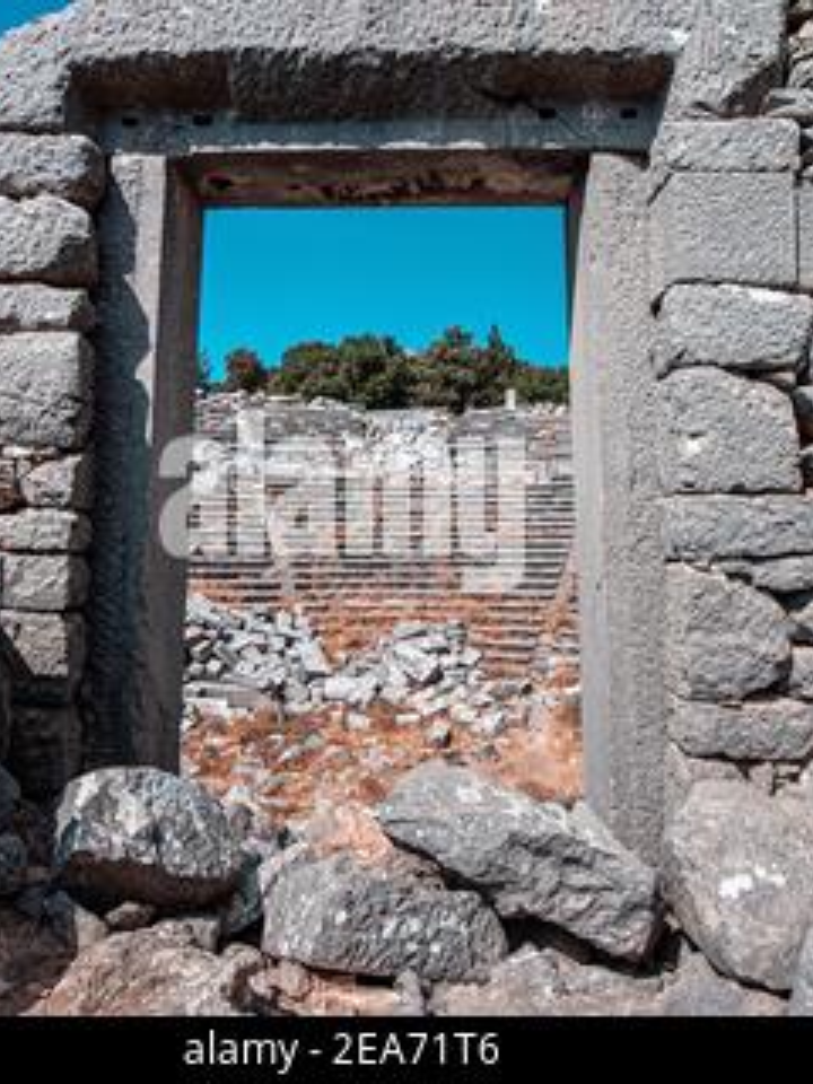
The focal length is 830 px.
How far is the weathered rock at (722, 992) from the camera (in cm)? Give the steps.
Endpoints: (660, 995), (785, 1002)
Physical size: about 32.1 cm
Size in the image = sqrt((785 - 660)^2 + (1002 - 995)^2) = 125 px
Distance from the camera = focal length * physical size / size in the image = 830 * 32.1 / 125 = 213.1 cm
